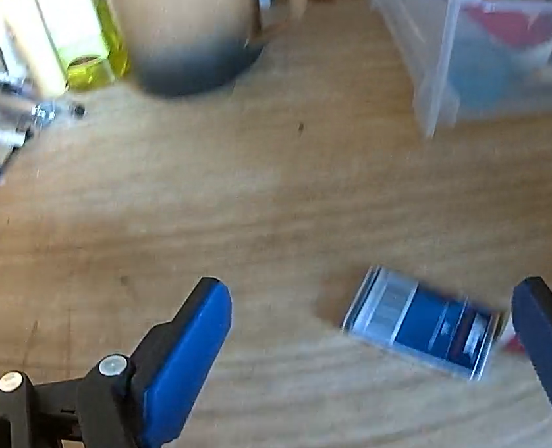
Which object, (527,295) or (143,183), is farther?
(143,183)

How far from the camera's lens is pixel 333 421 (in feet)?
0.418

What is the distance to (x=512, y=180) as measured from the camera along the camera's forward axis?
16.6cm

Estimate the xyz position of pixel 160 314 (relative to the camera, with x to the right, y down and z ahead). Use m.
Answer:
(-0.048, 0.037, 0.159)

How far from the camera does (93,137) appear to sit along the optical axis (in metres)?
0.225

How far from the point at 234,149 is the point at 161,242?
6.0cm

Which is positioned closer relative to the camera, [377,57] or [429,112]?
[429,112]

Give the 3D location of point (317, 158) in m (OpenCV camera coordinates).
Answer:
(0.019, -0.031, 0.190)

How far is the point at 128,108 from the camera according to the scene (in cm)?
23.3

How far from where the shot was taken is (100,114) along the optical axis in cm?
23.5

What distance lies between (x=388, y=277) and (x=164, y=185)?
11.6 cm

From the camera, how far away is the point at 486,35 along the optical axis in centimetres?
13.7

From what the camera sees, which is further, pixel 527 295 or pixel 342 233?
pixel 342 233

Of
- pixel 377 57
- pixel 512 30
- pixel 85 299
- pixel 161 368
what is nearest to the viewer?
pixel 161 368

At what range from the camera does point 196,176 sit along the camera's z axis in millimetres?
195

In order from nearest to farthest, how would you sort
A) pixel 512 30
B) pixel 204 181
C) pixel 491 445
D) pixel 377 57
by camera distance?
pixel 491 445 → pixel 512 30 → pixel 204 181 → pixel 377 57

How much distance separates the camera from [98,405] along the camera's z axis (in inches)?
2.66

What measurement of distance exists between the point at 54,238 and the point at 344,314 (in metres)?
0.149

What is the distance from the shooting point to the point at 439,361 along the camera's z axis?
12.4 centimetres

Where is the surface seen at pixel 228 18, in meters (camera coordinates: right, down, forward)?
(-0.029, -0.104, 0.190)

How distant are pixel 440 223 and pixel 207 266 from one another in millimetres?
100

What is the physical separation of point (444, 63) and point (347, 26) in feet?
0.412

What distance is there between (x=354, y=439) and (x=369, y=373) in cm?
2.5
